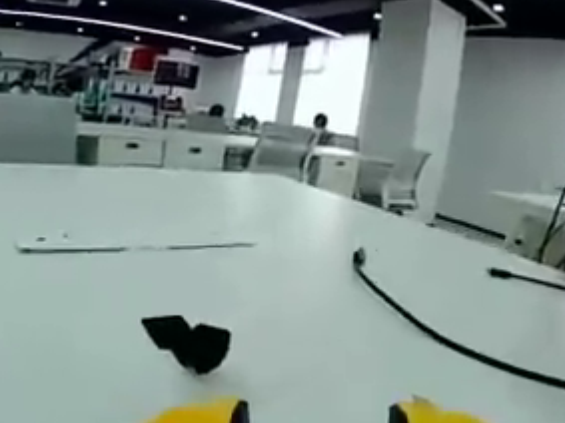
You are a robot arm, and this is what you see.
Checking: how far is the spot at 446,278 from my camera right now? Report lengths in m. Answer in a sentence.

The image puts the spot at 446,278 at a depth of 0.51 m.

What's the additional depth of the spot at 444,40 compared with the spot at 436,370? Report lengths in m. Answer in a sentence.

Seen from the camera, the spot at 444,40 lies further off than the spot at 436,370 by about 3.83 m.

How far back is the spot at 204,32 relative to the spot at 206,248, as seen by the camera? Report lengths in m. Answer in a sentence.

Behind the spot at 206,248, at a greater camera distance, sits the spot at 204,32, by 5.42 m.

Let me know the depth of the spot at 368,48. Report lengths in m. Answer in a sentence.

The spot at 368,48 lies at roughly 5.66 m from the camera.

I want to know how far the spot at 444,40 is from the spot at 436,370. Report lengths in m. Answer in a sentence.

The Euclidean distance from the spot at 444,40 to the spot at 436,370 measures 4.62 m.

